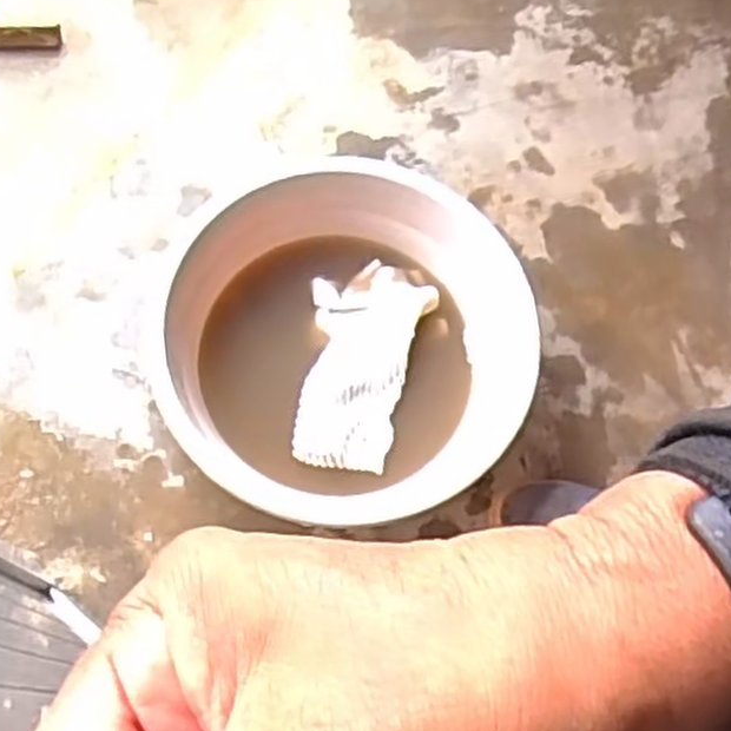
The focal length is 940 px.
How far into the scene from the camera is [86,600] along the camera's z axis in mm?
934

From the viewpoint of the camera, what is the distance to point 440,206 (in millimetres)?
979

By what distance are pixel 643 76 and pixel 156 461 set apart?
2.516 ft

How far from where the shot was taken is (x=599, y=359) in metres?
1.076

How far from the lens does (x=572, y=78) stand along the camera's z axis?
1201mm

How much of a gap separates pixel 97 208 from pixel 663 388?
0.671 meters

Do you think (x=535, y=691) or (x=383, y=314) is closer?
(x=535, y=691)

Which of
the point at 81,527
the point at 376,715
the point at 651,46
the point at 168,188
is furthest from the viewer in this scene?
the point at 651,46

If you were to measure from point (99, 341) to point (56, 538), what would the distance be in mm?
222

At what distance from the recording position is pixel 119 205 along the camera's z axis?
1.094 m

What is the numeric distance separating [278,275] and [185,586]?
893 mm

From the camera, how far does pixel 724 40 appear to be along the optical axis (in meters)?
1.241

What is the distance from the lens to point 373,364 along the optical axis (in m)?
0.994

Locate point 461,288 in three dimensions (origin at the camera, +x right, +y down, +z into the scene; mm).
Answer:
(99, -82, 1007)

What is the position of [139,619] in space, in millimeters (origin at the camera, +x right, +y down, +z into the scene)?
(-40, 45, 166)

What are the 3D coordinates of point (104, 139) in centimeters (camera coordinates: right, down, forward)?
(-32.2, -27.9, 112.5)

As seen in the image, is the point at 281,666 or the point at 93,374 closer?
the point at 281,666

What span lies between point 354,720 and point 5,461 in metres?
0.923

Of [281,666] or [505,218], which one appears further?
[505,218]

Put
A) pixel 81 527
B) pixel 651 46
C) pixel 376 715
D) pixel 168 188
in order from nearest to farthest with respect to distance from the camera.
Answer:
1. pixel 376 715
2. pixel 81 527
3. pixel 168 188
4. pixel 651 46

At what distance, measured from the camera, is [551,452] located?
3.380 ft

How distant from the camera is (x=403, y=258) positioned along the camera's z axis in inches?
40.91

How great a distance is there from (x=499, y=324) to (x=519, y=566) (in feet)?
2.727
